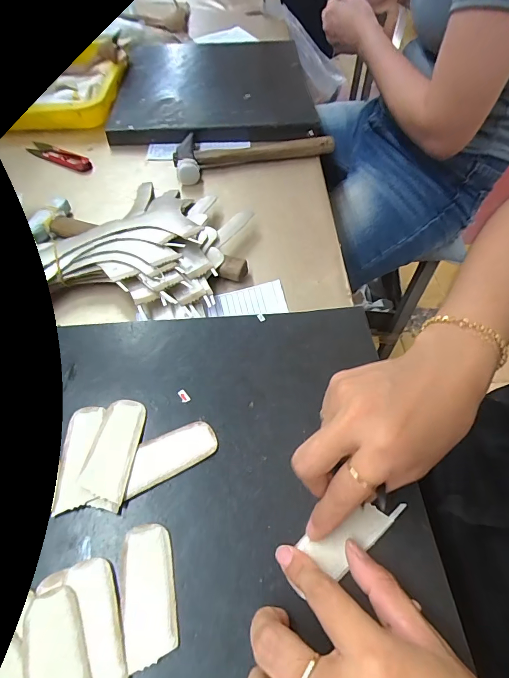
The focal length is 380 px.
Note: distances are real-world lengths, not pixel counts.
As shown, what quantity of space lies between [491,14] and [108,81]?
20.71 inches

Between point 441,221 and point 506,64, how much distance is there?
0.233m

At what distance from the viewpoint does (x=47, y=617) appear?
0.704 ft

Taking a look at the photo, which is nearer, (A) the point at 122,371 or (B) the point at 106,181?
(A) the point at 122,371

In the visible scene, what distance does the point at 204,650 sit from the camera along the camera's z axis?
0.211 meters

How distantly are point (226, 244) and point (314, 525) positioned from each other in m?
0.282

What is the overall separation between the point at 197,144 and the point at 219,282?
0.883 feet

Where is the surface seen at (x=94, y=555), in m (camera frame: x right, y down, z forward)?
(-0.100, 0.135, 0.237)

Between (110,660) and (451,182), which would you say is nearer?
(110,660)

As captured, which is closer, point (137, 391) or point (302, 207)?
point (137, 391)

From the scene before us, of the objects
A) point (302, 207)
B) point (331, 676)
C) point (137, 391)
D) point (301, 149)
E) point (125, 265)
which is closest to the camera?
point (331, 676)

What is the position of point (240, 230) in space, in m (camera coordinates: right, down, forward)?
(-0.016, -0.117, 0.412)

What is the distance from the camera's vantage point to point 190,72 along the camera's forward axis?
0.604 meters

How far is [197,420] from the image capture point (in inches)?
11.24

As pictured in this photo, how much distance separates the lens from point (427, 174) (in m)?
0.624

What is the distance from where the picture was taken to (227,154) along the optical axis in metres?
0.498

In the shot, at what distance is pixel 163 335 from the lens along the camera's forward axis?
326mm

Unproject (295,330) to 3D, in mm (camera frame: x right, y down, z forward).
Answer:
(36, -7, 332)

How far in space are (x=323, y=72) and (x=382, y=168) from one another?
45.7 cm

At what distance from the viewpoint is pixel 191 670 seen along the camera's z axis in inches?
8.12

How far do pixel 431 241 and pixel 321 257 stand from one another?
14.39 inches

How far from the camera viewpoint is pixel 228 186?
1.602 feet

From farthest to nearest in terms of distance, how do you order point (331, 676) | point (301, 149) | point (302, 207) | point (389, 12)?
point (389, 12), point (301, 149), point (302, 207), point (331, 676)
